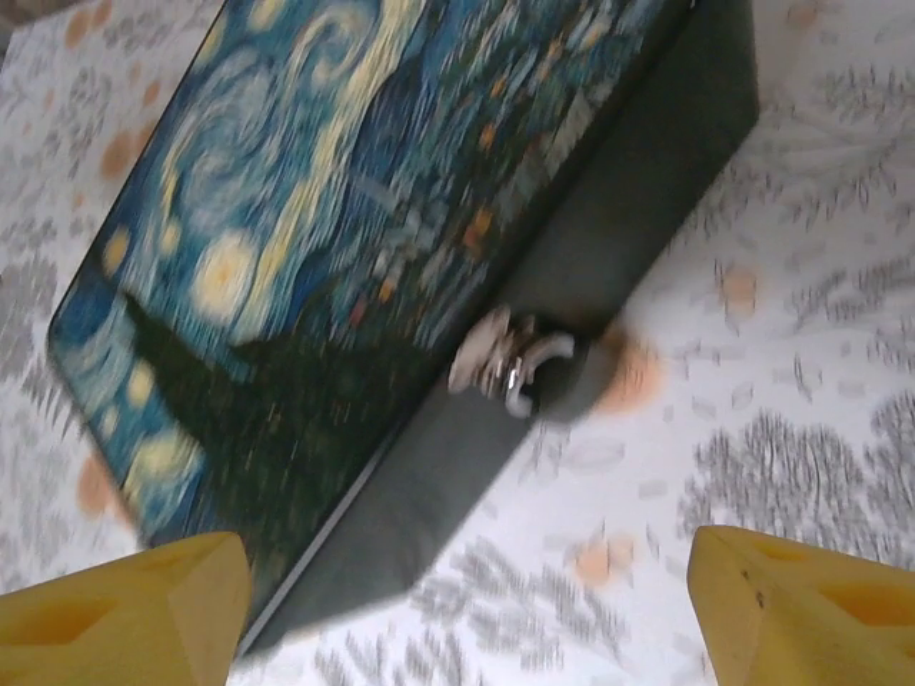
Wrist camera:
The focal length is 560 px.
Left/right direction to push the padlock at 536,369 to the box at 358,215: left.
The vertical direction in the picture that takes the padlock at 536,369 to the box at 358,215 is up.
